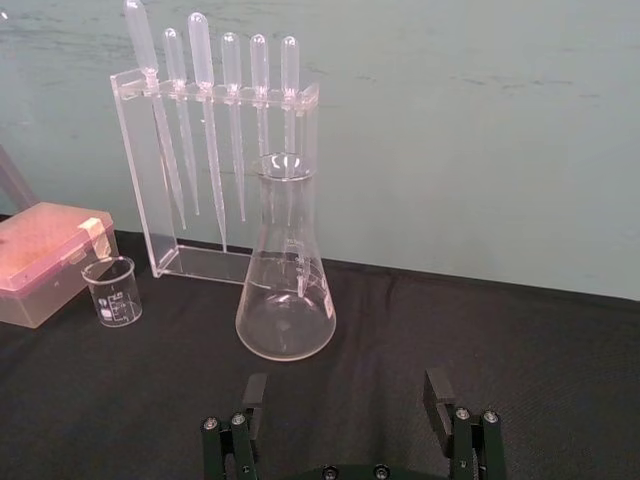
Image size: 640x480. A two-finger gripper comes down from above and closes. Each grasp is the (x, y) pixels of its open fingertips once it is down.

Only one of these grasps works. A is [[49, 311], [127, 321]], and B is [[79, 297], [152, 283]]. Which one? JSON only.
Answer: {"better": "B", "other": "slips"}

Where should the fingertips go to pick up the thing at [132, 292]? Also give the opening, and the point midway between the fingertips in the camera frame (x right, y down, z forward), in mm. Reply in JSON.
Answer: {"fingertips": [[73, 288], [162, 300]], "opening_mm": 84, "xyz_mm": [-181, 42, 343]}

